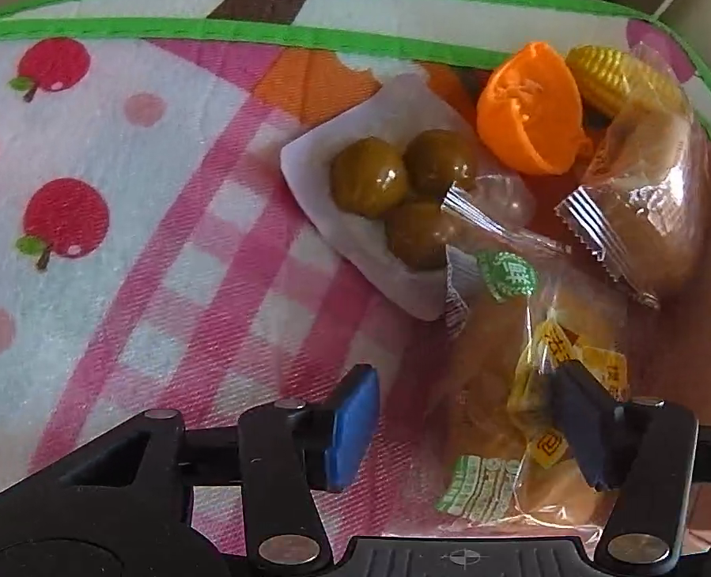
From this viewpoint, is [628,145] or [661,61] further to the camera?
[661,61]

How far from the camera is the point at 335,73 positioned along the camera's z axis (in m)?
0.214

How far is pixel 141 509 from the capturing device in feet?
0.233

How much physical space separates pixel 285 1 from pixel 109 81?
84 millimetres

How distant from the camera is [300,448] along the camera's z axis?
9.8 cm

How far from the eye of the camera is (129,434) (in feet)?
0.303

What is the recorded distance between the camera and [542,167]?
19.8 cm

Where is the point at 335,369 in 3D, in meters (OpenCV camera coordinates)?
(-0.006, 0.024, 0.178)

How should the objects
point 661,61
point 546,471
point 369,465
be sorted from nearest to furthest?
point 546,471 < point 369,465 < point 661,61

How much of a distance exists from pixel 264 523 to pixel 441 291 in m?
0.131

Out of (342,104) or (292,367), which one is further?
(342,104)

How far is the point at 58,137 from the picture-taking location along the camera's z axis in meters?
0.177

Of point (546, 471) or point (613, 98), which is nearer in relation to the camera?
point (546, 471)

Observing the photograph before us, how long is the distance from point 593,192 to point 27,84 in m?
0.200

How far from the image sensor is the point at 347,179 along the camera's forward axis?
18.8 centimetres

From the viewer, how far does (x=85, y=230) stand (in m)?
0.170

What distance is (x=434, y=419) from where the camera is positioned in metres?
0.175

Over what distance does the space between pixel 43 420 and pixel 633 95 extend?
23.4 centimetres

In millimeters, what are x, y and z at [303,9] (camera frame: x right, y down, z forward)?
(-25, -115, 227)

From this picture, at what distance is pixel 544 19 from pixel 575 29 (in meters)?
0.017

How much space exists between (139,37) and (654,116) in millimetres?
197

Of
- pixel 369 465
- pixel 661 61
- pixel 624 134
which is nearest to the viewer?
pixel 369 465

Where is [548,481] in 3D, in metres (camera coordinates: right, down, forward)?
(0.050, 0.053, 0.147)
